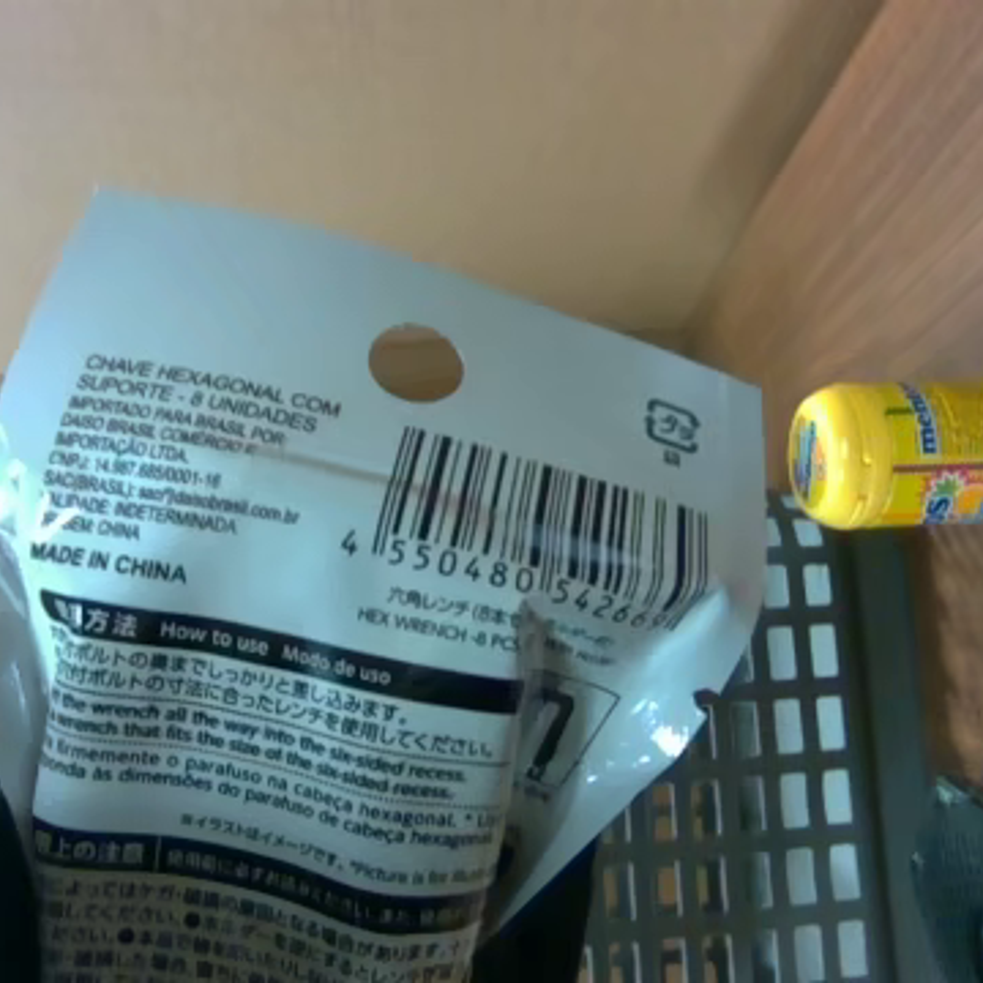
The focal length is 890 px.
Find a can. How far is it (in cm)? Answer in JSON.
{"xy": [946, 451], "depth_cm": 32.1}
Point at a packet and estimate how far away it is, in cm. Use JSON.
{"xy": [364, 610], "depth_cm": 7.7}
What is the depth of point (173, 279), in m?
0.086
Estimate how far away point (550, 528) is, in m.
0.082
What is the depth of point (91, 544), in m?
0.076
